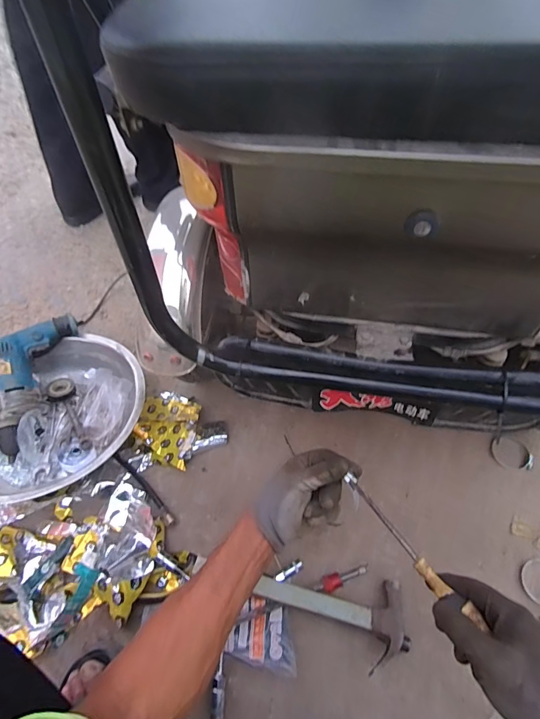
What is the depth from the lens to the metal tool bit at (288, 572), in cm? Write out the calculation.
Edge pixels: (276, 581), (302, 562)
Actual span parallel to the image plane ≈ 5.3 cm
Span in the image = √((302 - 276)² + (581 - 562)²) = 32 px
Focal length ≈ 380 px
Depth = focal length × actual span / span in the image = 380 × 5.3 / 32 = 62.9 cm
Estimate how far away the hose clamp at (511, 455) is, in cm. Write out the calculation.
Edge pixels: (489, 454), (532, 454)
Actual span parallel to the image plane ≈ 8.3 cm
Span in the image = 532 - 489 = 43 px
Depth = focal length × actual span / span in the image = 380 × 8.3 / 43 = 73.3 cm
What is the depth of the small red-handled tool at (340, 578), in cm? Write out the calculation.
Edge pixels: (318, 591), (364, 564)
Actual span parallel to the image plane ≈ 8.7 cm
Span in the image = √((364 - 318)² + (591 - 564)²) = 53 px
Depth = focal length × actual span / span in the image = 380 × 8.7 / 53 = 62.4 cm
